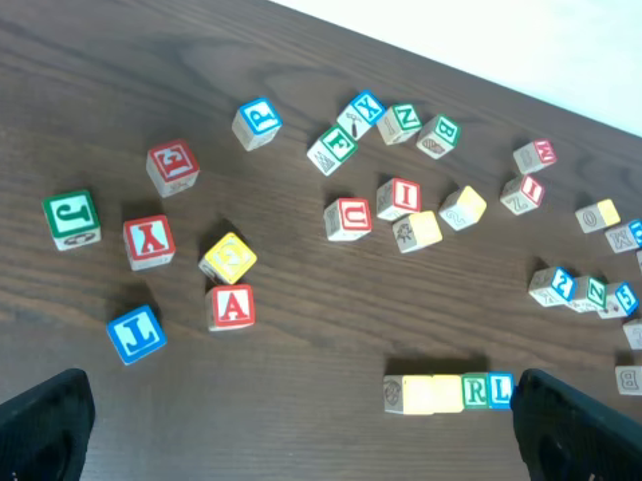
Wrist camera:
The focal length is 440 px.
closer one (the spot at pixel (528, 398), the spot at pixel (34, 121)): the spot at pixel (528, 398)
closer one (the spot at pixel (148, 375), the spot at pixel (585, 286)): the spot at pixel (148, 375)
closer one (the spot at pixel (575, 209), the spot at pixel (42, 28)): the spot at pixel (42, 28)
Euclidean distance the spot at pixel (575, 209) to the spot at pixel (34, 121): 59.5 cm
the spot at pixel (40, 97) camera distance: 33.0 cm
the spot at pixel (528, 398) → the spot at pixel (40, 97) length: 38.4 cm
